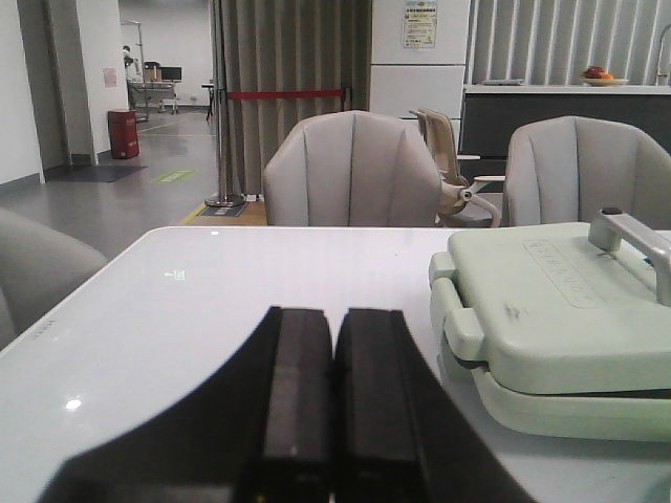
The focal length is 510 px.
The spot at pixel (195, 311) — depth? 0.61m.
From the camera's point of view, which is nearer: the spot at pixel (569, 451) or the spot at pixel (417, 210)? The spot at pixel (569, 451).
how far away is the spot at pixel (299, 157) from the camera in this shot 1.46m.
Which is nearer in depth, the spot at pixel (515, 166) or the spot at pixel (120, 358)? The spot at pixel (120, 358).
